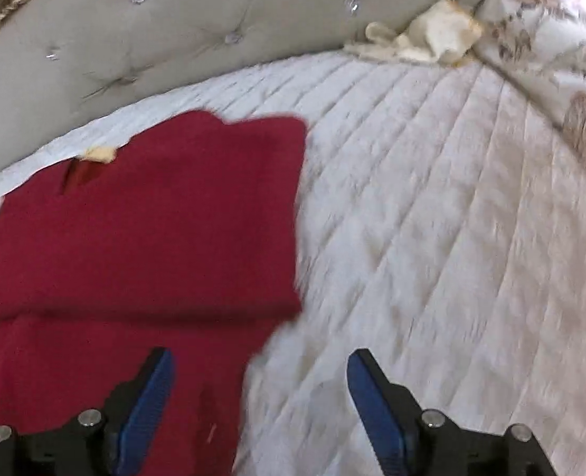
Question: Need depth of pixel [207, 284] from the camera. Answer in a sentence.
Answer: Seen from the camera, pixel [207, 284] lies at a depth of 15.2cm.

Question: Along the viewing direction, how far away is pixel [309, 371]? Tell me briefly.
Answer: Pixel [309, 371] sits 14.5cm from the camera.

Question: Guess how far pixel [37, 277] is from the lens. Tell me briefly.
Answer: The picture puts pixel [37, 277] at a depth of 18.2cm.

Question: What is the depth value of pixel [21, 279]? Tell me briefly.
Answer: The depth of pixel [21, 279] is 18.2cm.

